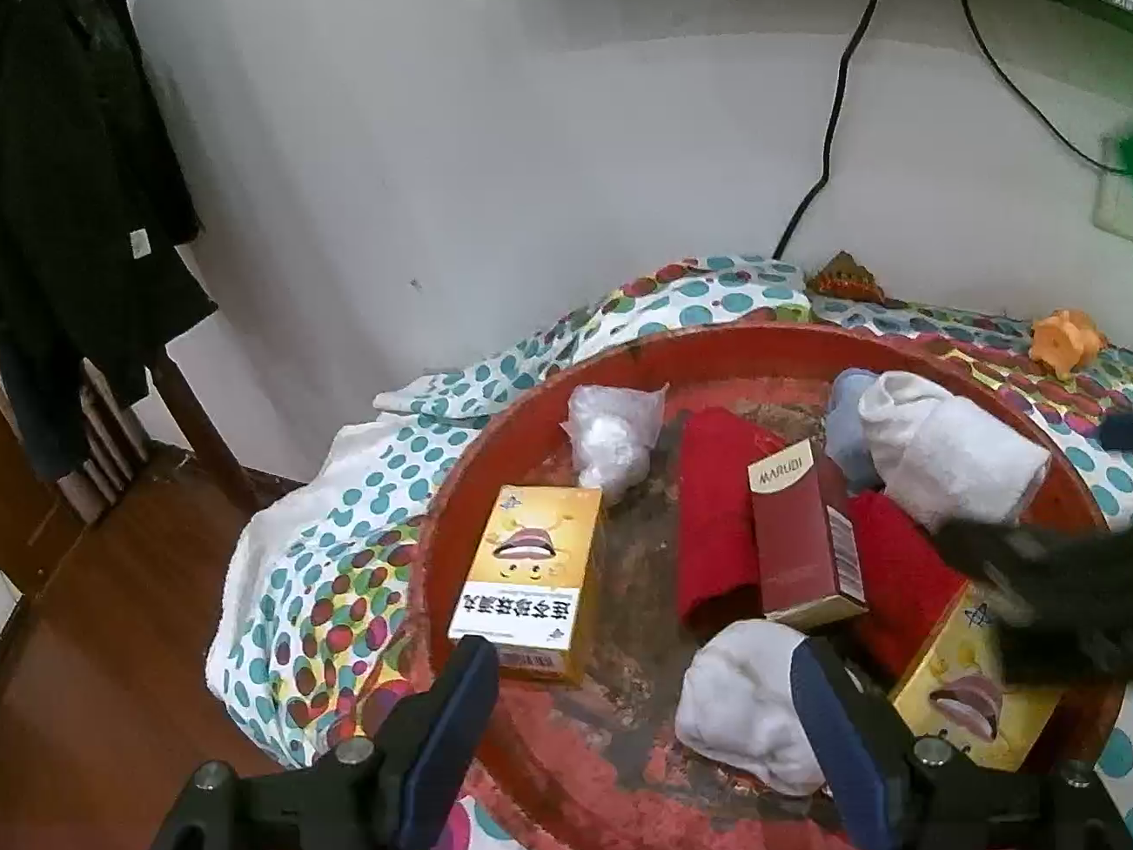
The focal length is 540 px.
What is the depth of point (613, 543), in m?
0.262
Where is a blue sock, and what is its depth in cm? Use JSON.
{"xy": [844, 420], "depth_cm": 25.3}
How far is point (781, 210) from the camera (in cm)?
41.2
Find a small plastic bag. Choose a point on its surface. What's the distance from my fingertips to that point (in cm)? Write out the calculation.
Where the fingertips would meet: pixel (642, 637), depth ~ 13.1 cm
Small plastic bag: pixel (613, 438), depth ~ 26.2 cm
Ahead = object depth - fingertip depth = 26.2 - 13.1 = 13.1 cm
Right of the fingertips ~ -1.4 cm
Down from the fingertips ~ -6.4 cm
Total distance = sqrt(ahead**2 + right**2 + down**2) = sqrt(13.1**2 + (-1.4)**2 + (-6.4)**2) = 14.6 cm
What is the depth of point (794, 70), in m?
0.313
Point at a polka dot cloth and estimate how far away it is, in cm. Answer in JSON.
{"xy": [322, 559], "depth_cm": 41.4}
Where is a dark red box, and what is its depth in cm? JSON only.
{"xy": [801, 542], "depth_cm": 17.5}
